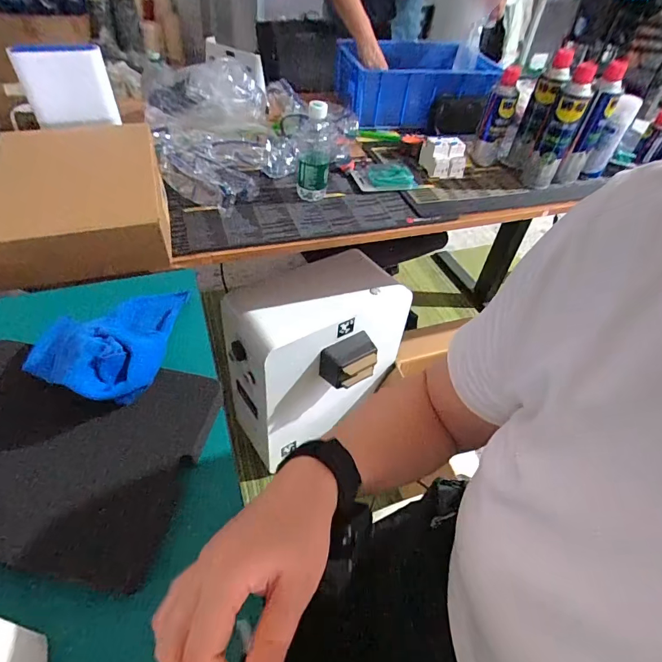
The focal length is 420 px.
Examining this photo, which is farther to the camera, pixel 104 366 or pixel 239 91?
pixel 239 91

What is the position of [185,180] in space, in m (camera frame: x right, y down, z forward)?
(-0.282, -0.292, 0.811)

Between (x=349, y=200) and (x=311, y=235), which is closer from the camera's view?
(x=311, y=235)

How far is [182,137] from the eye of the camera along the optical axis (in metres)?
0.858

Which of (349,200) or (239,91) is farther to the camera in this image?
(239,91)

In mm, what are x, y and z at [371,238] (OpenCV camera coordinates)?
(79, -179, 812)

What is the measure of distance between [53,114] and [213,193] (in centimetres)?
34.2

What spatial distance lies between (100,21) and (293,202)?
6.763 ft

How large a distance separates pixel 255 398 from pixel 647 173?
92.3 cm

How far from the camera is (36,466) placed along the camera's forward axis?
14.88 inches

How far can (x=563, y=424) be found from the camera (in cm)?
22.0

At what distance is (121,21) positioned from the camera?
2.100 metres

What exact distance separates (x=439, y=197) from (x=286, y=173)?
33.6 cm

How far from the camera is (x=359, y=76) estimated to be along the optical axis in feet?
3.222

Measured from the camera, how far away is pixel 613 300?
20.4cm

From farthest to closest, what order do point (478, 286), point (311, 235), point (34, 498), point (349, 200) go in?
point (478, 286)
point (349, 200)
point (311, 235)
point (34, 498)

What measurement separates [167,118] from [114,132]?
0.458 ft

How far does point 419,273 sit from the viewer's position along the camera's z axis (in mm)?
1765

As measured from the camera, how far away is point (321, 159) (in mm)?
836

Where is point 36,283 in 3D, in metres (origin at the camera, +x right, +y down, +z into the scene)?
(-0.440, -0.070, 0.625)

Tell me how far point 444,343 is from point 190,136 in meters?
0.847

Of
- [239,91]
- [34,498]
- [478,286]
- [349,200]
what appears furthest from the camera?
[478,286]

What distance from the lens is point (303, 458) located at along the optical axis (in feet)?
1.003
